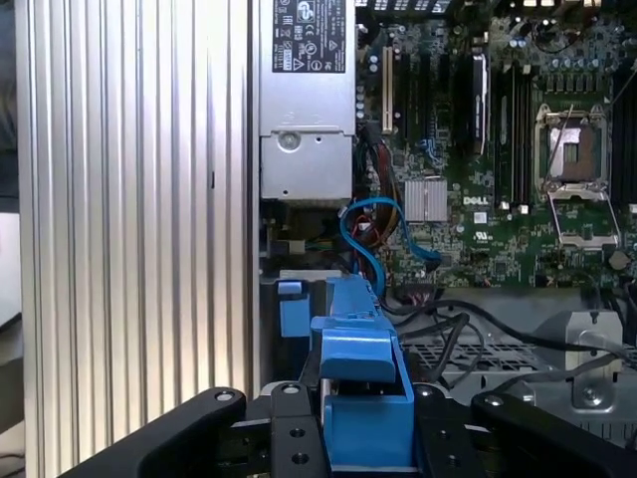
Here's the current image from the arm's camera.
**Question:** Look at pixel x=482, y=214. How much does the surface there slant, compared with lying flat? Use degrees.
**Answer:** 3 degrees

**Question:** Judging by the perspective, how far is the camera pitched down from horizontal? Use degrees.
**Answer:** 89 degrees

